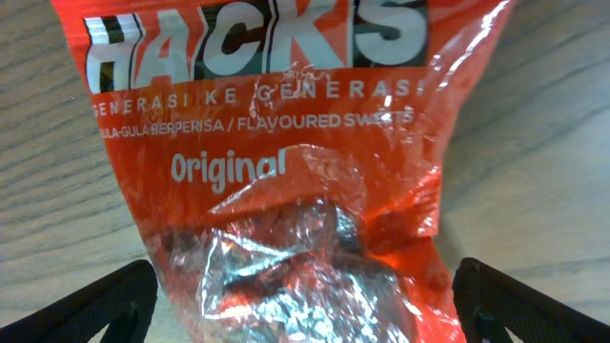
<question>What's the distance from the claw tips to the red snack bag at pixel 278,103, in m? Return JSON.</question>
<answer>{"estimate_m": 0.055}</answer>
